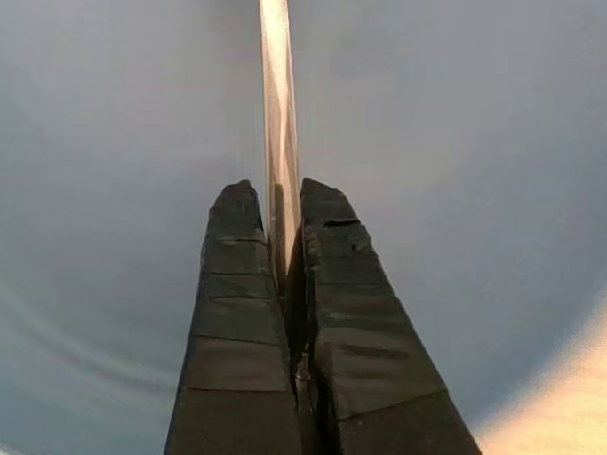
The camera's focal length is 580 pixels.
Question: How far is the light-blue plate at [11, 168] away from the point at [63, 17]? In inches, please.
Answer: The distance from the light-blue plate at [11, 168] to the point at [63, 17] is 1.5 inches.

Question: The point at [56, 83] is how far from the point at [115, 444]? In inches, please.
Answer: Measured point to point, the point at [115, 444] and the point at [56, 83] are 3.4 inches apart.

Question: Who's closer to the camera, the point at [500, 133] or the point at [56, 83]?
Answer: Comparing how far the point at [500, 133] and the point at [56, 83] are from the camera, the nearer is the point at [56, 83].

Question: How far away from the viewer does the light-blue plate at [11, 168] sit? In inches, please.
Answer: The range from the camera to the light-blue plate at [11, 168] is 5.1 inches.

